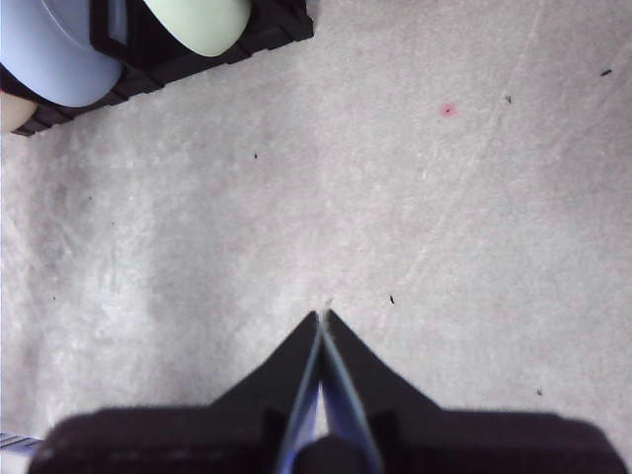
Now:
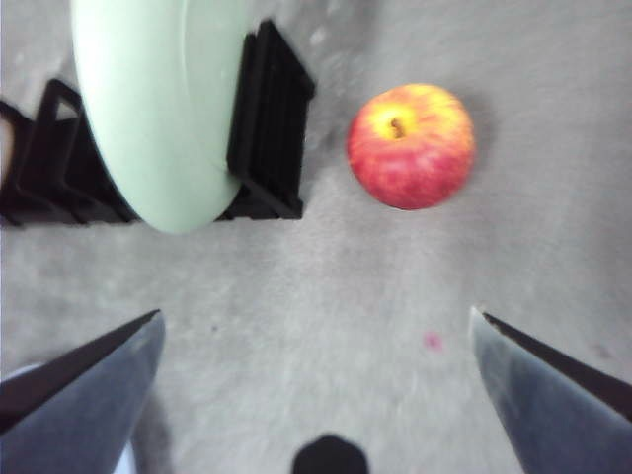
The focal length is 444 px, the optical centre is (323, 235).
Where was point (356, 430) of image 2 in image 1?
[390, 201]
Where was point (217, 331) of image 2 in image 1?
[259, 157]
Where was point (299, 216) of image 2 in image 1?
[311, 34]
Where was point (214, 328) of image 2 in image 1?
[256, 155]
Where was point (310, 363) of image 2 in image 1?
[343, 160]
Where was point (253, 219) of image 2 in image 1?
[269, 50]
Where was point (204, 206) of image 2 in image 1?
[220, 23]
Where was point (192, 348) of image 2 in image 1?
[240, 176]
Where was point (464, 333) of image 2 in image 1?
[476, 94]
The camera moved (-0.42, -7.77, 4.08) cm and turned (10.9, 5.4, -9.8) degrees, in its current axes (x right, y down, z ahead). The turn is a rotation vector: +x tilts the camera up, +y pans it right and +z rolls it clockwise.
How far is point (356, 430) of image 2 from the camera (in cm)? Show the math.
In image 1: (390, 201)
Lens distortion: small
With the camera's turn undone = (390, 201) rotated by (-10.9, -5.4, 9.8) degrees = (346, 294)
Parallax in y = 294 - 430 = -136 px
Pixels from centre = 294 - 235 = 59 px
Depth = (focal length × move down - pixels from centre × move ahead) / parallax = (444 × (-7.77) - 59 × 4.08) / (-136) = (-3449.88 - 240.72) / (-136) = -3690.6 / (-136) = 27.1 cm
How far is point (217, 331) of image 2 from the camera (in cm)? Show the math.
In image 1: (259, 157)
Lens distortion: small
With the camera's turn undone = (259, 157) rotated by (-10.9, -5.4, 9.8) degrees = (224, 228)
Parallax in y = 228 - 331 = -103 px
Pixels from centre = 228 - 235 = -7 px
Depth = (focal length × move down - pixels from centre × move ahead) / parallax = (444 × (-7.77) - (-7) × 4.08) / (-103) = (-3449.88 - (-28.56)) / (-103) = -3421.32 / (-103) = 33.2 cm
